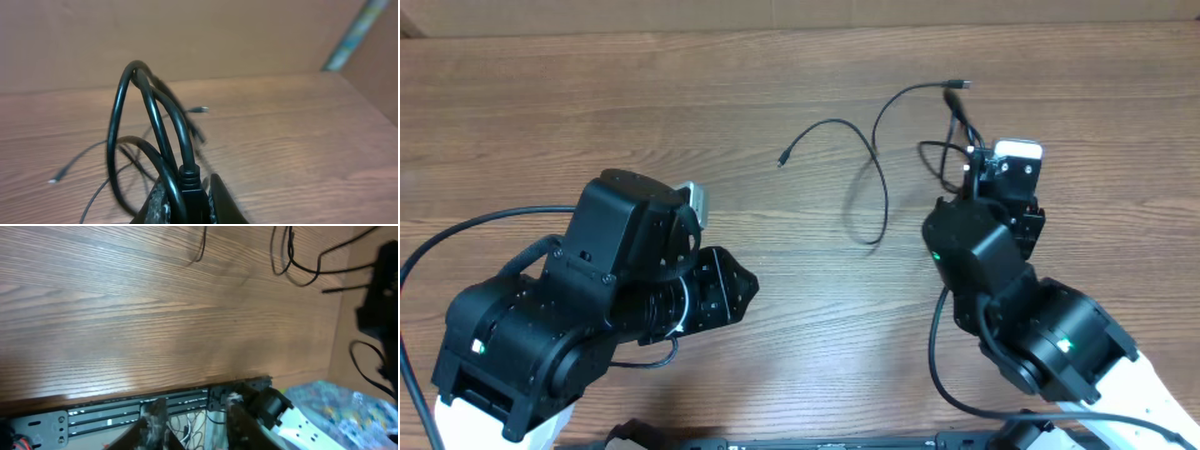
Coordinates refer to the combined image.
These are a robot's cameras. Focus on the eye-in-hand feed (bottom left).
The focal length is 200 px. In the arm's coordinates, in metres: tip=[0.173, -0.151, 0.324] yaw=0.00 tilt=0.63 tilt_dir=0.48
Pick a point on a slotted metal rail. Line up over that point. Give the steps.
Slotted metal rail: at (124, 412)
Where the gripper would land: (100, 328)
Error right in the image ≈ 0.031 m
Error up in the image ≈ -0.172 m
Image right, in the arm's axes = (cos(yaw), sin(yaw)) = (cos(0.00), sin(0.00)) = (1.000, 0.000)
Image up, in the arm's axes = (-sin(yaw), cos(yaw)) = (0.000, 1.000)
Move = error right * image right + error up * image up = 0.031 * (1.000, 0.000) + (-0.172) * (0.000, 1.000) = (0.031, -0.172) m
Target = tip + move = (0.173, -0.151) + (0.031, -0.172) = (0.204, -0.323) m
Length of the move = sqrt(0.031^2 + (-0.172)^2) = 0.175 m
Lined up before moving (within 0.02 m)? 0.175 >= 0.02, so no
